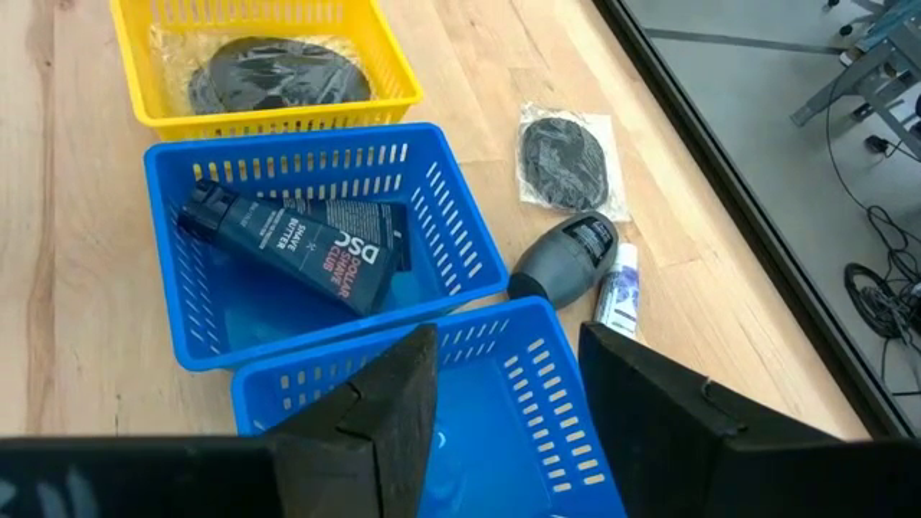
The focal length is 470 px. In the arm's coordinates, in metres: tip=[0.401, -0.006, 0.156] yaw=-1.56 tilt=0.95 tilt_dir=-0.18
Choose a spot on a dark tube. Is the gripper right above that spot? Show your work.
Dark tube: at (288, 236)
Spot straight below the gripper: (400, 458)
Offset right in the picture: about -0.070 m
Offset up in the picture: about 0.086 m
Picture right, in the arm's axes = (cos(yaw), sin(yaw)) = (cos(-1.56), sin(-1.56)) = (0.011, -1.000)
Picture up, in the arm's axes = (-sin(yaw), cos(yaw)) = (1.000, 0.011)
Move = offset right * picture right + offset up * picture up = -0.070 * (0.011, -1.000) + 0.086 * (1.000, 0.011) = (0.085, 0.071) m
New position = tip + move = (0.401, -0.006) + (0.085, 0.071) = (0.486, 0.065) m
Distance to move = sqrt(0.085^2 + 0.071^2) = 0.111 m
Lined up (within 0.02 m)? 0.111 >= 0.02, so no
